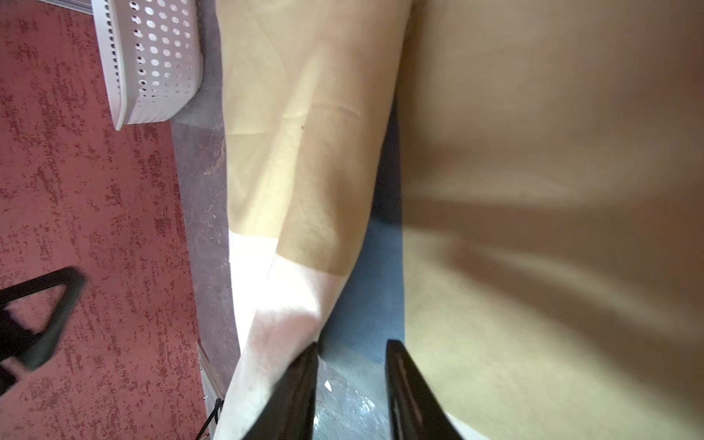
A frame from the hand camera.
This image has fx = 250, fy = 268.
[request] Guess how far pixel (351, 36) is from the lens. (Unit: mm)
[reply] 93 millimetres
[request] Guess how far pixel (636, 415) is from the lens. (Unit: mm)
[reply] 82 millimetres
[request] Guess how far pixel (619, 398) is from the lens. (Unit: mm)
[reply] 84 millimetres
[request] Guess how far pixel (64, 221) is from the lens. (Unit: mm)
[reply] 493 millimetres
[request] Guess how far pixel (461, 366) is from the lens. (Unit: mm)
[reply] 124 millimetres
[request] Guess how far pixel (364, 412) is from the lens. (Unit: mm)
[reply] 186 millimetres
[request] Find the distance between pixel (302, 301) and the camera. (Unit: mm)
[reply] 89 millimetres
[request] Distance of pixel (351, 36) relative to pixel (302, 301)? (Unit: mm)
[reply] 93 millimetres
